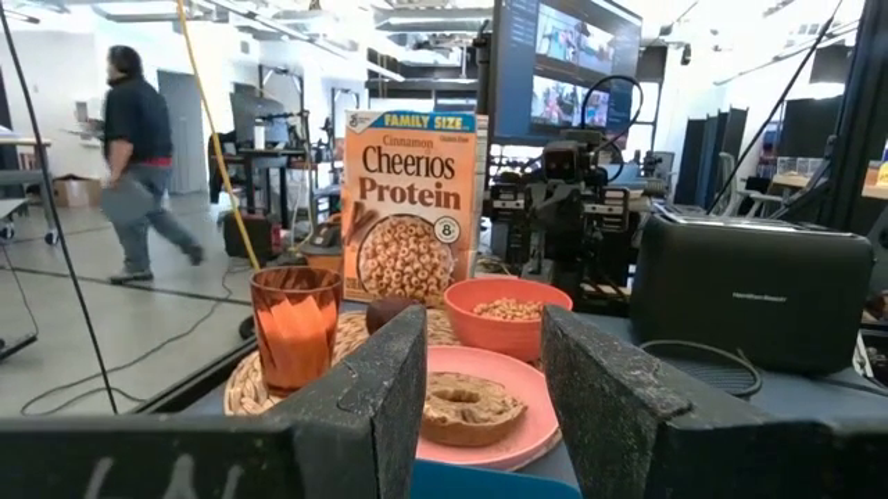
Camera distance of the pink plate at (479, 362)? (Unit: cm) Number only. 47.8
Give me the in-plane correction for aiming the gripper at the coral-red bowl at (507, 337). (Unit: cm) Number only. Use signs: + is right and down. [+5.2, +19.1]
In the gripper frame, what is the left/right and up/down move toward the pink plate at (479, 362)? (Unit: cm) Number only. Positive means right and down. [+2.2, +21.7]
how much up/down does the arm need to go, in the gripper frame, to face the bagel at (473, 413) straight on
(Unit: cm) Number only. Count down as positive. +20.4
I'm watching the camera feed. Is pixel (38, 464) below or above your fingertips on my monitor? below
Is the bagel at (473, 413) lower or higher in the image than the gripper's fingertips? lower
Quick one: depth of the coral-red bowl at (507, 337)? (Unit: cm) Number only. 47.6
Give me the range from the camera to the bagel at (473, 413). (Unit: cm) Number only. 38.2
